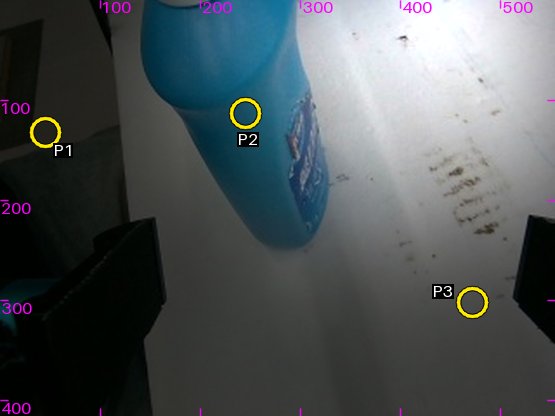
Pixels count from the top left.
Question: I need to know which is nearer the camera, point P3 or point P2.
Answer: Depth-wise, of point P3 and point P2, the nearer is point P2.

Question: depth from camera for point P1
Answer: In camera coordinates, point P1 has a depth of 123.3 centimetres.

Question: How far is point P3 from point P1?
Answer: The actual distance between point P3 and point P1 is close to 135.6 centimetres.

